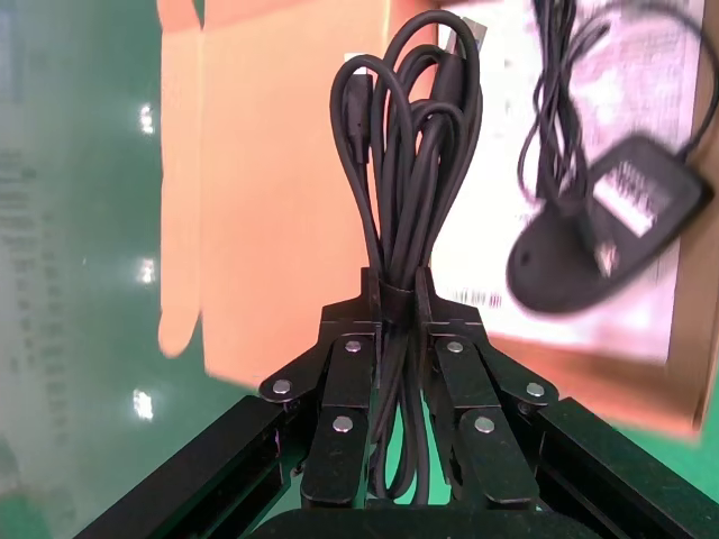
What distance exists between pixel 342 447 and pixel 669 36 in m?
0.26

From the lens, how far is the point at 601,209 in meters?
0.25

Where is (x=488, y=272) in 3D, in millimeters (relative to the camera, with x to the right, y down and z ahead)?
(80, 2, 302)

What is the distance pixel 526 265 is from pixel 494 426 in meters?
0.20

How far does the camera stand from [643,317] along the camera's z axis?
25.2cm

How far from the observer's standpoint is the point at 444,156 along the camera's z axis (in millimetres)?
155

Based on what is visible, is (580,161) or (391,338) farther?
(580,161)

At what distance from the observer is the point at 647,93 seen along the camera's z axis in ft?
0.79

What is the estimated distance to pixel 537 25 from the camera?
0.27 metres

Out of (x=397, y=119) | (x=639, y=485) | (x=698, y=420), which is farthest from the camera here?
(x=698, y=420)

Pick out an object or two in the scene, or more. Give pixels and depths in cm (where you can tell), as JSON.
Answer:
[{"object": "white printed sheet", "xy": [506, 167], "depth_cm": 28.8}, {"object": "data cable", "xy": [413, 190]}]

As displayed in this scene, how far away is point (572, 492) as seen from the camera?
0.09 m

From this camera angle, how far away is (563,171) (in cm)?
26.7

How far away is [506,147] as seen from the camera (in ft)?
0.94

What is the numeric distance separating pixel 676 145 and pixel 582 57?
67 millimetres

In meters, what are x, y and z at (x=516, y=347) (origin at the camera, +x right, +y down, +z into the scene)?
(0.094, 0.047, 0.291)

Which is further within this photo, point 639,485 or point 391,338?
point 391,338

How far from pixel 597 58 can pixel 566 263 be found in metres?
0.11
